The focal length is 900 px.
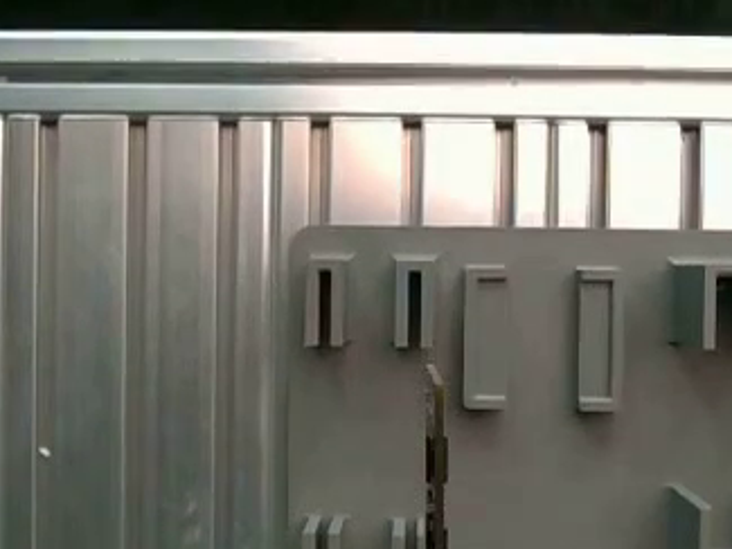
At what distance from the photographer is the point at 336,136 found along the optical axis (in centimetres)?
38.5

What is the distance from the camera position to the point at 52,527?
0.391 m

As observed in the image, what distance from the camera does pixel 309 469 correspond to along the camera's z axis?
380 millimetres

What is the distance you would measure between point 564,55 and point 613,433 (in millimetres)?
162

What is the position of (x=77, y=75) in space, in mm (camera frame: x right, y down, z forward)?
(-126, -87, 393)

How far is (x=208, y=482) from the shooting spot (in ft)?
1.272

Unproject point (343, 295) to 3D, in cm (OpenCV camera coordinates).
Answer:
(-0.9, 0.9, 35.8)

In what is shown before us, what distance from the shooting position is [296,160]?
38.6 cm

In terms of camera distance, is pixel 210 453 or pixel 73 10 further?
pixel 73 10

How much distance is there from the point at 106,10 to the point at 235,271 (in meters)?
0.961

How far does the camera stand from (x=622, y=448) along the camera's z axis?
14.74 inches

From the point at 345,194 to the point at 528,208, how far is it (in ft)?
0.257

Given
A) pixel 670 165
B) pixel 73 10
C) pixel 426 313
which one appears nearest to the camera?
pixel 426 313

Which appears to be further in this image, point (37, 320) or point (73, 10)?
point (73, 10)

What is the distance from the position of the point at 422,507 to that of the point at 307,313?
9.8 cm

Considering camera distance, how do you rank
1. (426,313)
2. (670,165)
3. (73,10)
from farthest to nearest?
(73,10)
(670,165)
(426,313)

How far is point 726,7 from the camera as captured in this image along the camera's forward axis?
1.210m

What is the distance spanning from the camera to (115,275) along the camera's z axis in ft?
1.274

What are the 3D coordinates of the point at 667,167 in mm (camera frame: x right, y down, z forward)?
(129, -46, 380)

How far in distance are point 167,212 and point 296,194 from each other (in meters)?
0.056

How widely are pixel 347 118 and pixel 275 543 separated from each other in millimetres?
187

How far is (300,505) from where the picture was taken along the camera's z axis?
14.99 inches

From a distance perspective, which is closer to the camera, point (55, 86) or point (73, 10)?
point (55, 86)
